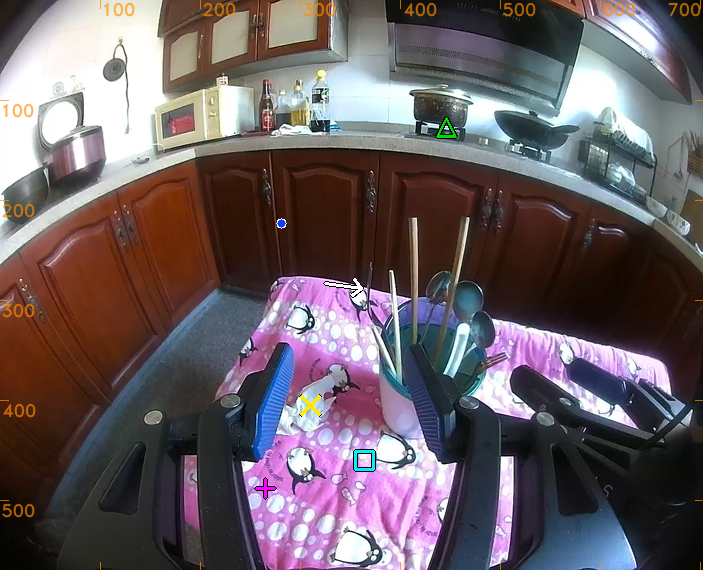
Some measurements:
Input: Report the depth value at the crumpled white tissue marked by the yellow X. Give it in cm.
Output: Roughly 30.7cm.
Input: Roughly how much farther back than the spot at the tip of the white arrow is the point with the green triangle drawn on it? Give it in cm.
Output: Roughly 44.2cm farther from the camera.
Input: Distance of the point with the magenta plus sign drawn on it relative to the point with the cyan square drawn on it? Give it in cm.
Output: Straight line: 12.3cm.
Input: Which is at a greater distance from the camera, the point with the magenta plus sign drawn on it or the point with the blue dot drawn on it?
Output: The point with the blue dot drawn on it lies farther out.
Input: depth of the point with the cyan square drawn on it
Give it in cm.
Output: Roughly 27.2cm.
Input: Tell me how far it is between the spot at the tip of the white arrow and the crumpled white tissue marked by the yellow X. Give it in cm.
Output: Roughly 22.4cm in a straight line.
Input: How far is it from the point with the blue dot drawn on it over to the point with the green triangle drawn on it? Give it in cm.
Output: I get 78.3cm.
